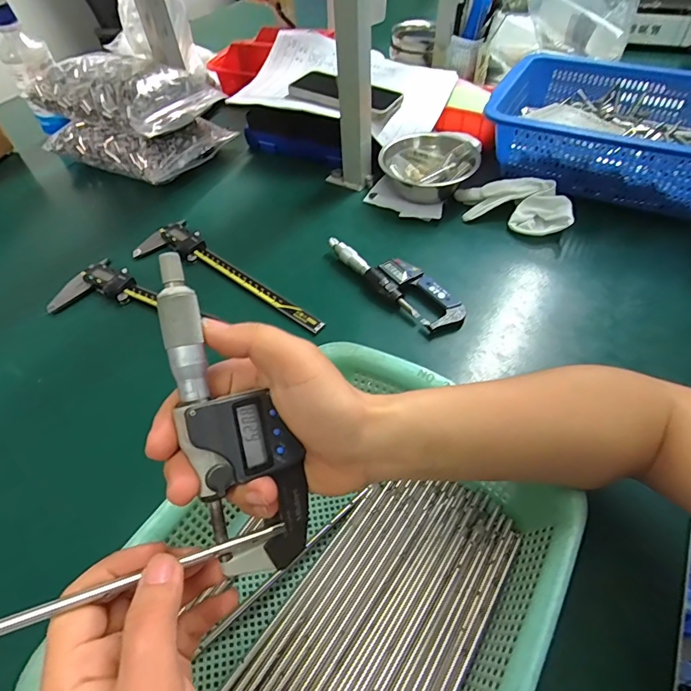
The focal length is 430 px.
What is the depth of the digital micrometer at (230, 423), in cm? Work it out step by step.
Edges: (170, 251), (283, 569)
Physical size ≈ 15.9 cm
Apparent size = √((283 − 170)² + (569 − 251)²) = 337 px
Distance = focal length × physical size ÷ apparent size = 430 × 15.9 ÷ 337 = 20.3 cm
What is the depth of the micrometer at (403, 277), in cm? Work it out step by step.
Edges: (333, 237), (449, 329)
Physical size ≈ 16.3 cm
Apparent size = √((449 − 333)² + (329 − 237)²) = 148 px
Distance = focal length × physical size ÷ apparent size = 430 × 16.3 ÷ 148 = 47.4 cm
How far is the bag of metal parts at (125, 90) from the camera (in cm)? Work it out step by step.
Edges: (39, 73), (206, 112)
Physical size ≈ 24.9 cm
Apparent size = √((206 − 39)² + (112 − 73)²) = 171 px
Distance = focal length × physical size ÷ apparent size = 430 × 24.9 ÷ 171 = 62.6 cm
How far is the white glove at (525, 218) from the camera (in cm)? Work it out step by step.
Edges: (456, 200), (570, 200)
Physical size ≈ 14.1 cm
Apparent size = 570 − 456 = 114 px
Distance = focal length × physical size ÷ apparent size = 430 × 14.1 ÷ 114 = 53.2 cm
